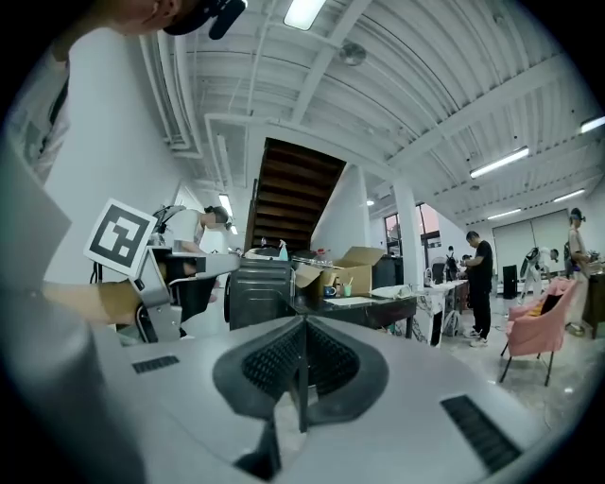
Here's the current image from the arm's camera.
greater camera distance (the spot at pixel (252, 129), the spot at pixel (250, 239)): The spot at pixel (250, 239)
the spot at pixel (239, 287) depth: 1.12m
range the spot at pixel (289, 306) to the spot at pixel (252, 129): 1.91m
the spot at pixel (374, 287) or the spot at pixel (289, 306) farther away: The spot at pixel (374, 287)
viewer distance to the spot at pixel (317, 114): 1.39m
